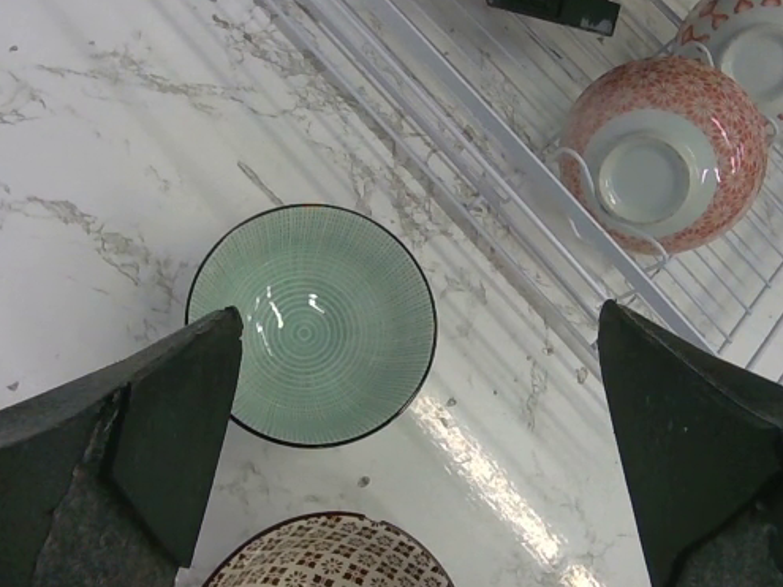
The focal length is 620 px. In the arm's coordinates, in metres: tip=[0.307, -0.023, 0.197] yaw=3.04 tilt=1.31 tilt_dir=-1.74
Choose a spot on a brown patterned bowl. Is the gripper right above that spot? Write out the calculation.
Brown patterned bowl: pixel (329, 567)
Where the gripper would land: (339, 417)
Error right in the image ≈ 0.001 m
Error up in the image ≈ -0.062 m
Image right, in the arm's axes = (cos(yaw), sin(yaw)) = (cos(3.04), sin(3.04)) = (-0.995, 0.101)
Image up, in the arm's axes = (-sin(yaw), cos(yaw)) = (-0.101, -0.995)
Move = error right · image right + error up · image up = 0.001 · (-0.995, 0.101) + (-0.062) · (-0.101, -0.995) = (0.005, 0.062) m
New position = tip + move = (0.307, -0.023) + (0.005, 0.062) = (0.312, 0.039) m
Length of the move = √(0.005² + 0.062²) = 0.062 m
Lined up (within 0.02 m)? 0.062 ≥ 0.02, so no
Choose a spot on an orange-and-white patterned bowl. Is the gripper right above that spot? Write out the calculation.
Orange-and-white patterned bowl: pixel (663, 151)
Where the gripper would land: (339, 417)
Error right in the image ≈ 0.147 m
Error up in the image ≈ 0.125 m
Image right, in the arm's axes = (cos(yaw), sin(yaw)) = (cos(3.04), sin(3.04)) = (-0.995, 0.101)
Image up, in the arm's axes = (-sin(yaw), cos(yaw)) = (-0.101, -0.995)
Move = error right · image right + error up · image up = 0.147 · (-0.995, 0.101) + 0.125 · (-0.101, -0.995) = (-0.159, -0.110) m
New position = tip + move = (0.307, -0.023) + (-0.159, -0.110) = (0.148, -0.133) m
Length of the move = √((-0.159)² + (-0.110)²) = 0.193 m
Lined up (within 0.02 m)? 0.193 ≥ 0.02, so no
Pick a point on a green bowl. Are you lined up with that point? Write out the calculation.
Green bowl: pixel (332, 298)
Where the gripper would land: (339, 417)
Error right in the image ≈ -0.004 m
Error up in the image ≈ 0.065 m
Image right, in the arm's axes = (cos(yaw), sin(yaw)) = (cos(3.04), sin(3.04)) = (-0.995, 0.101)
Image up, in the arm's axes = (-sin(yaw), cos(yaw)) = (-0.101, -0.995)
Move = error right · image right + error up · image up = -0.004 · (-0.995, 0.101) + 0.065 · (-0.101, -0.995) = (-0.003, -0.065) m
New position = tip + move = (0.307, -0.023) + (-0.003, -0.065) = (0.304, -0.088) m
Length of the move = √((-0.003)² + (-0.065)²) = 0.065 m
Lined up (within 0.02 m)? 0.065 ≥ 0.02, so no
